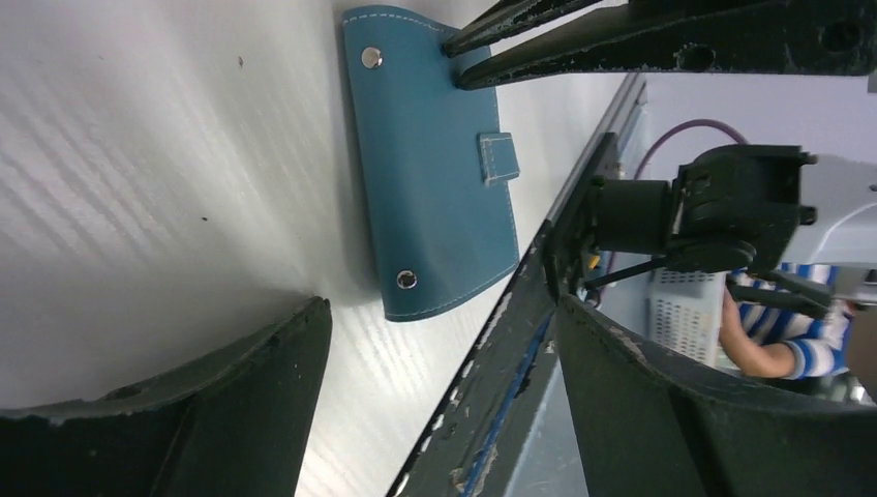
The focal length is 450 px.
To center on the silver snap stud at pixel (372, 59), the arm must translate left.
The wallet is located 5.5 cm from the end effector's fingertips.
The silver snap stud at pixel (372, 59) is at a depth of 14.4 cm.
